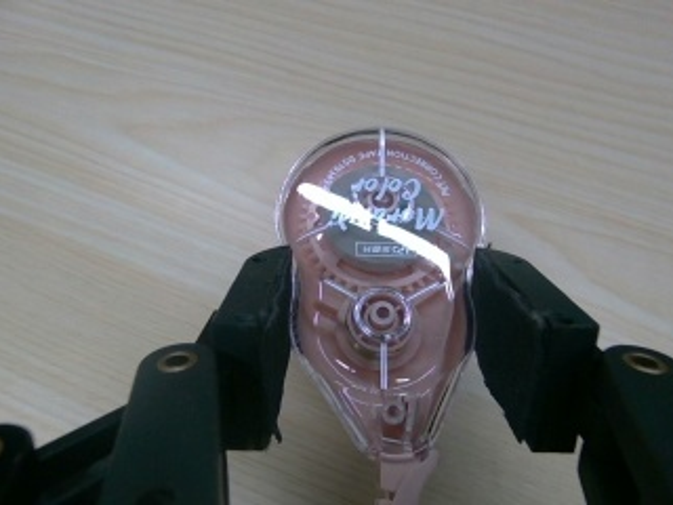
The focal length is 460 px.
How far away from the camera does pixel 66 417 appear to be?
0.130 m

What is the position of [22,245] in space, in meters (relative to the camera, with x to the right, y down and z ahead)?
(-0.108, -0.003, 0.158)

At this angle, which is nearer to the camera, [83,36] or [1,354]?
[1,354]

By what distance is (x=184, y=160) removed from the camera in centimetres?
17.8

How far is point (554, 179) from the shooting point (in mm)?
178

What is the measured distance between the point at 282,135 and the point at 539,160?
0.342ft

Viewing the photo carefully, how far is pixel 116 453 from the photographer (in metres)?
0.050

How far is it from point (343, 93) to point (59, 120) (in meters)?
0.118

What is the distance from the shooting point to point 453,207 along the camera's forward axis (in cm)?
9.3

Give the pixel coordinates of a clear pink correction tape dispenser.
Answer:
[379, 285]

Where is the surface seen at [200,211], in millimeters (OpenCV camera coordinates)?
(-49, -15, 167)

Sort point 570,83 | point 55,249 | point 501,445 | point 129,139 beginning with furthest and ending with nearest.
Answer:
point 570,83, point 129,139, point 55,249, point 501,445

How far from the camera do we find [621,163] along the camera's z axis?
0.183 meters

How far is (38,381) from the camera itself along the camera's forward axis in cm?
13.5

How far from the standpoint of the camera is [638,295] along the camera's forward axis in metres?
0.154

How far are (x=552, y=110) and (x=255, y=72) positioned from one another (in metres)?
0.132

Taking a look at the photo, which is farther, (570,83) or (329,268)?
(570,83)

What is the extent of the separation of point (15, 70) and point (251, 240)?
0.142 meters
